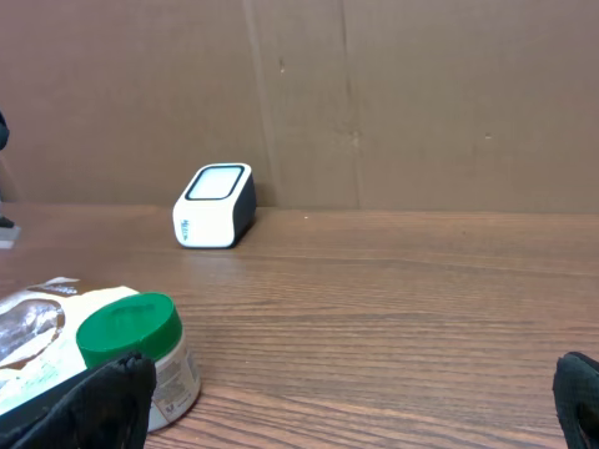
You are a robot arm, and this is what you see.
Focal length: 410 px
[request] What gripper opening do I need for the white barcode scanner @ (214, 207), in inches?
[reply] About 4.4in across.
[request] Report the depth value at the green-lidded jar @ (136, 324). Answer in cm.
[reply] Estimated at 28.5cm.
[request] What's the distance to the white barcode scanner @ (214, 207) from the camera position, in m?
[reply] 0.549m.
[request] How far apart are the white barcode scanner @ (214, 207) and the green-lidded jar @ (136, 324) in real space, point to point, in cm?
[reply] It's about 28.2cm.
